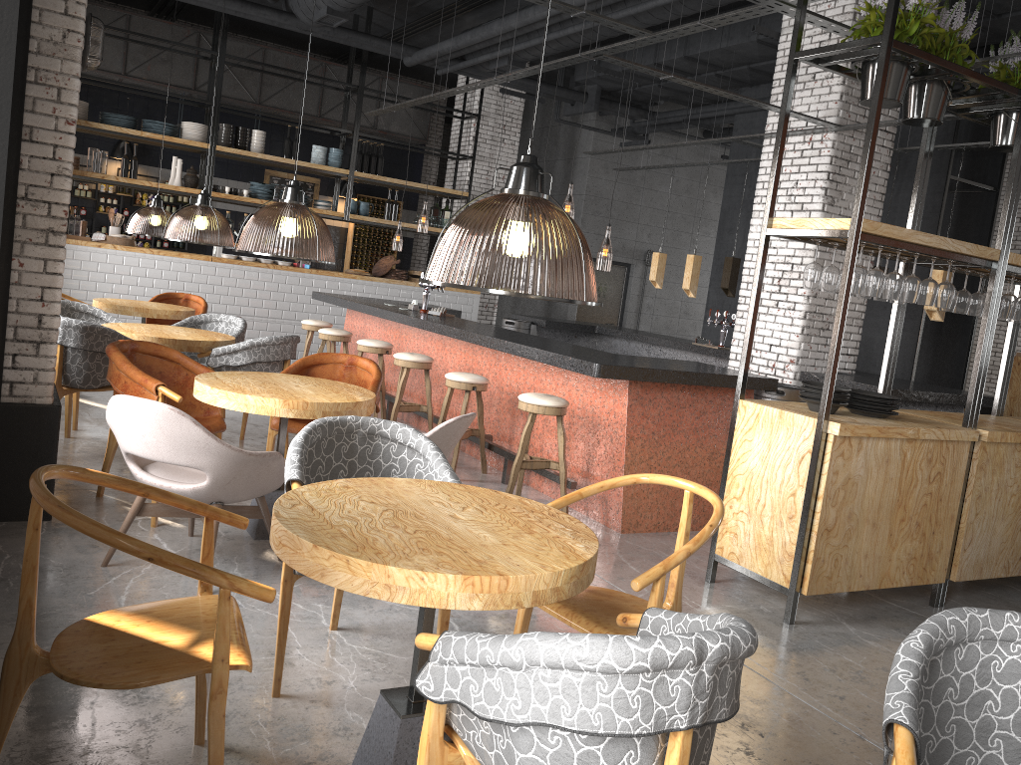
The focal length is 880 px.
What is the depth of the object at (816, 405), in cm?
471.2
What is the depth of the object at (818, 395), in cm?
471.0
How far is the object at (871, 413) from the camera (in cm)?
487.6
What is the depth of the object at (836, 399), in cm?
471.0
